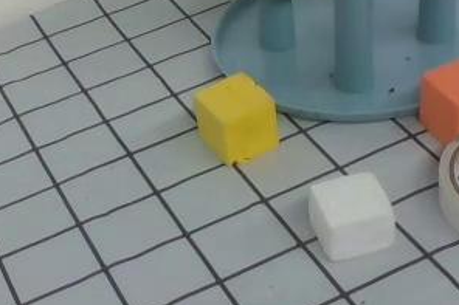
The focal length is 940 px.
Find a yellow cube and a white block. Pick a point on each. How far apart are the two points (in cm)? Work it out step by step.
Yellow cube: at (236, 112), depth ≈ 52.8 cm
White block: at (349, 209), depth ≈ 46.6 cm
Gap in the image plane ≈ 7.3 cm
Depth gap = 52.8 − 46.6 = 6.2 cm
Distance = √(gap in the image plane² + depth gap²) = √(7.3² + 6.2²) = 9.6 cm
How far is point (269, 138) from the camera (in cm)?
54.7
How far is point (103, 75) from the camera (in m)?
0.64
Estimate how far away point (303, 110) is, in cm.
56.7
